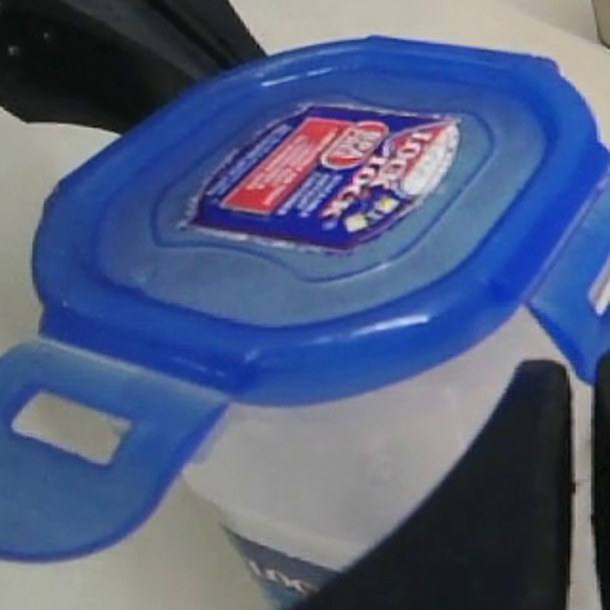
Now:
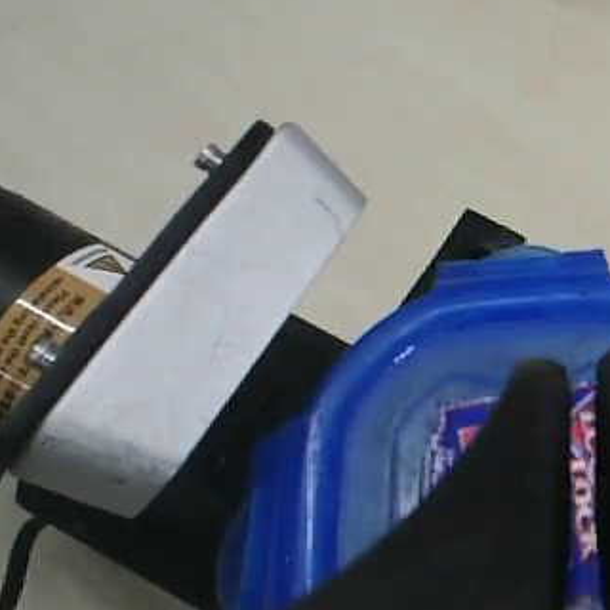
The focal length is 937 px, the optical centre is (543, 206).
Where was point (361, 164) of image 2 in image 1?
hidden
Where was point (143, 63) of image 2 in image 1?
hidden
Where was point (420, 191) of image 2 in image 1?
hidden
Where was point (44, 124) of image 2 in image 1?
hidden
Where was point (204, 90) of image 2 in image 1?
hidden
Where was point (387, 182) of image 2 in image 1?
hidden
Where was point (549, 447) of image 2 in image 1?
on the gripper
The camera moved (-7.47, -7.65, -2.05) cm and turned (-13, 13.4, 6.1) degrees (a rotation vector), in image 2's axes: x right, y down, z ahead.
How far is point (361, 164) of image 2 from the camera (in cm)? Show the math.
Match in image 1: hidden, so can't triangulate
Depth ≈ 44.5 cm
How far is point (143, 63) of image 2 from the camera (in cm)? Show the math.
Match in image 1: hidden, so can't triangulate
Depth ≈ 49.1 cm
